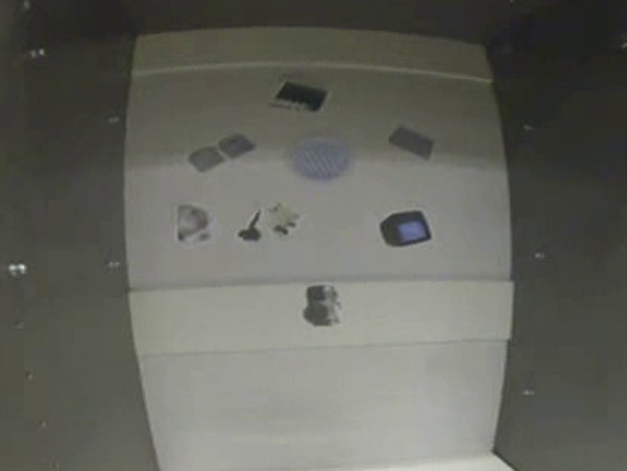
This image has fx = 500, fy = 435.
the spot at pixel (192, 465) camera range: 0.426 m
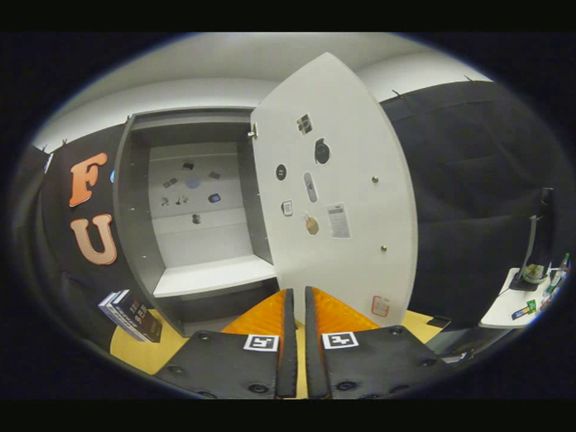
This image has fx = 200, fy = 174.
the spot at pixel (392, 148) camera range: 0.180 m
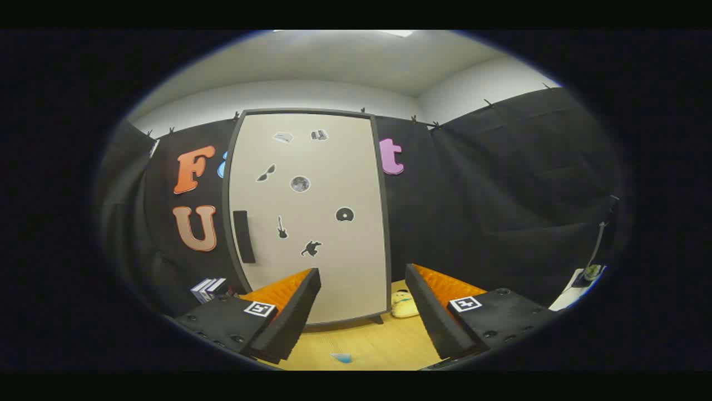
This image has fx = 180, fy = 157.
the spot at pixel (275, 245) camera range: 0.388 m
